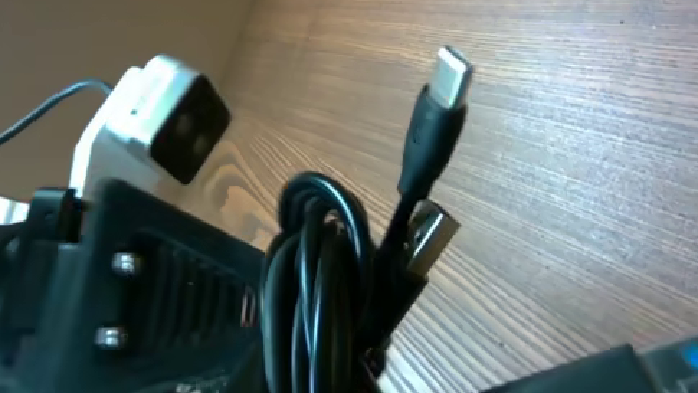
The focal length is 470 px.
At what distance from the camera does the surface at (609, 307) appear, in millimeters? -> about 262 mm
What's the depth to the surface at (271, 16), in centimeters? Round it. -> about 72 cm
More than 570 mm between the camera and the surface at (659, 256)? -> no
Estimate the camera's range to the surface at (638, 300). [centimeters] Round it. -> about 25 cm
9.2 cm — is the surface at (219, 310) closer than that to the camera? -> no
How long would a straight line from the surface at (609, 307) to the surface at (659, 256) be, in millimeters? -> about 36 mm
